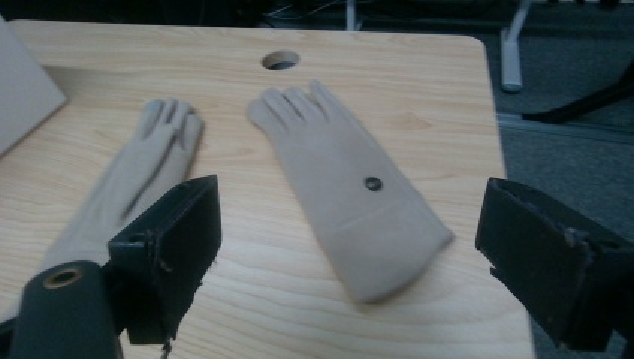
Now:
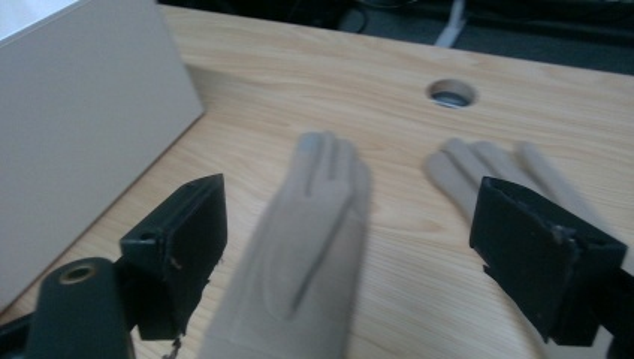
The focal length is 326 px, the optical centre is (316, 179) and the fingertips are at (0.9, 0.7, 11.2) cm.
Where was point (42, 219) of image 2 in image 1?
out of view
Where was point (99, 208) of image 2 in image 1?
out of view
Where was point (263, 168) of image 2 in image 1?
[117, 134]
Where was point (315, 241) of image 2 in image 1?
[144, 170]
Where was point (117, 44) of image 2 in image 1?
out of view
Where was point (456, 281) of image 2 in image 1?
[259, 181]
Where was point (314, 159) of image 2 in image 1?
[155, 117]
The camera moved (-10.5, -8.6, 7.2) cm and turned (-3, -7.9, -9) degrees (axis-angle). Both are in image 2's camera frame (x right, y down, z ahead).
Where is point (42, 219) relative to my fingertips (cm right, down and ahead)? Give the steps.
Same point in image 1: out of view, so can't triangulate
Depth ≈ 23.6 cm
Right of the camera ≈ -20.0 cm
Down from the camera ≈ 2.9 cm
Offset = (right, down, depth) − fingertips = (-20.0, 2.9, 23.6) − (0.9, 0.7, 11.2) = (-20.9, 2.2, 12.4) cm
Between the fingers? no
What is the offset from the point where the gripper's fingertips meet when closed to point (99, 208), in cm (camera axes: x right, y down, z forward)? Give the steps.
Same point in image 1: out of view, so can't triangulate
Depth ≈ 27.3 cm
Right of the camera = (x − centre x) × depth / focal length = (99 − 316) × 27.3 / 326 = -18.2 cm
Down from the camera = (y − centre y) × depth / focal length = (208 − 179) × 27.3 / 326 = 2.4 cm
Offset = (right, down, depth) − fingertips = (-18.2, 2.4, 27.3) − (0.9, 0.7, 11.2) = (-19.1, 1.7, 16.1) cm
Between the fingers? no
